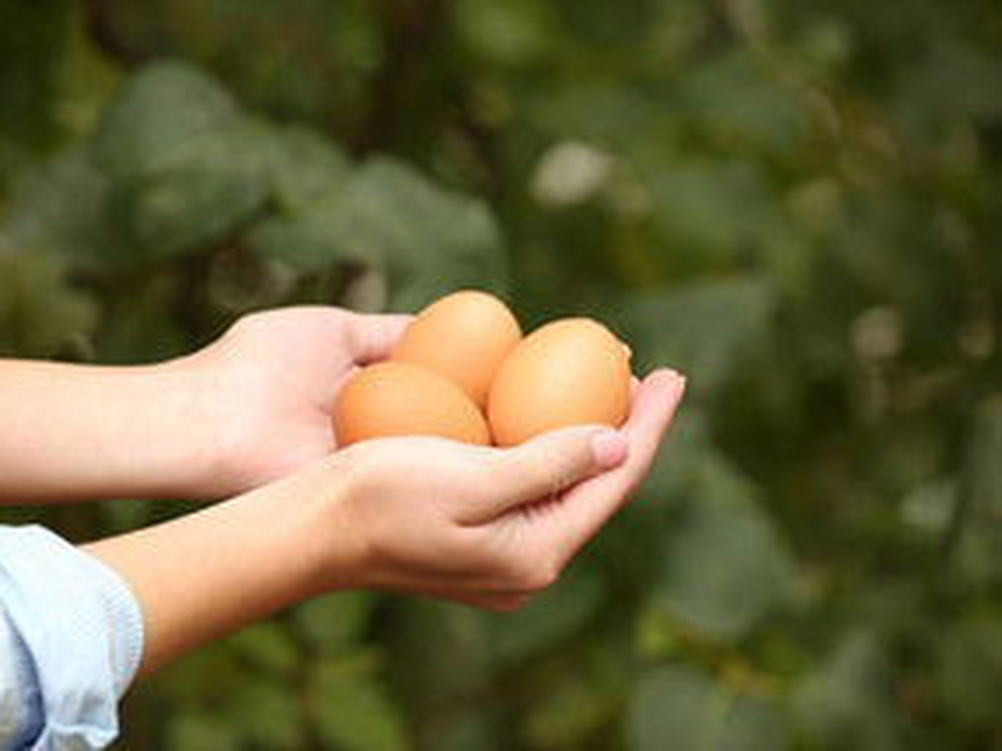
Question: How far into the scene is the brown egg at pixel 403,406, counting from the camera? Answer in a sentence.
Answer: Relative to the camera, the brown egg at pixel 403,406 sits at a depth of 93.5 centimeters.

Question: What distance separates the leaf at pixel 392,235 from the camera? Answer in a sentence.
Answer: The picture puts the leaf at pixel 392,235 at a depth of 112.7 centimeters.

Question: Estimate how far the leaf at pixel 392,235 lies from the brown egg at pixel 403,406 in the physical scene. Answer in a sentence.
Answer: Measured point to point, the brown egg at pixel 403,406 and the leaf at pixel 392,235 are 20.4 centimeters apart.

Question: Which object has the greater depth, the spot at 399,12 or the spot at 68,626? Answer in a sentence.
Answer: Comparing how far the spot at 399,12 and the spot at 68,626 are from the camera, the farther is the spot at 399,12.

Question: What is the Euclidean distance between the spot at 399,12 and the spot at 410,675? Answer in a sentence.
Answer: The spot at 399,12 and the spot at 410,675 sit about 37.4 centimeters from each other.

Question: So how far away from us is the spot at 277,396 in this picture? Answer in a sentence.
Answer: The spot at 277,396 lies at roughly 98.4 centimeters from the camera.

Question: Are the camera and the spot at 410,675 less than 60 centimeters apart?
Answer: no

